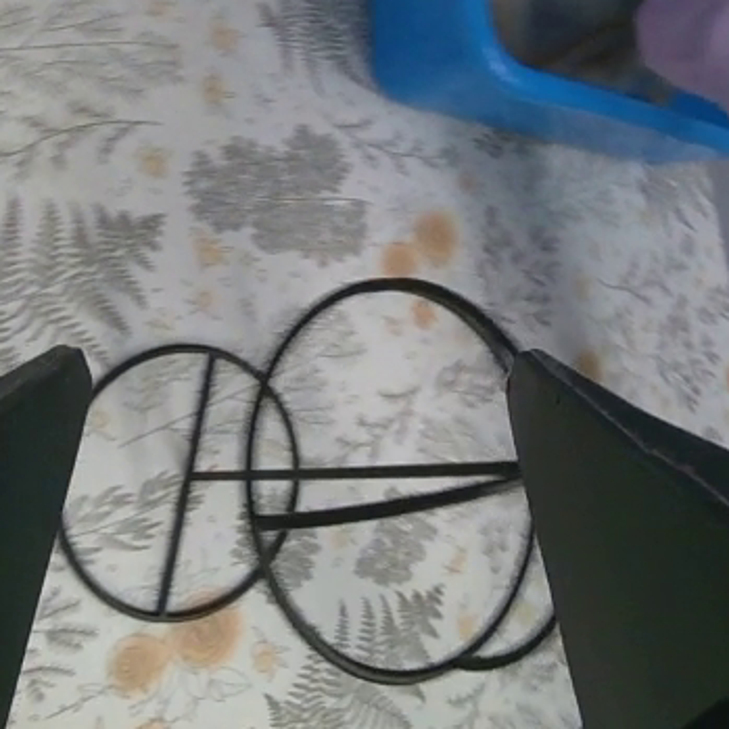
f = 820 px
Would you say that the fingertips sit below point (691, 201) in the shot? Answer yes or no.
Yes
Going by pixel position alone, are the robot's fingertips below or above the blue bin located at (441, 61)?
Below
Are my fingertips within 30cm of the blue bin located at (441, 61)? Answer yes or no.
No
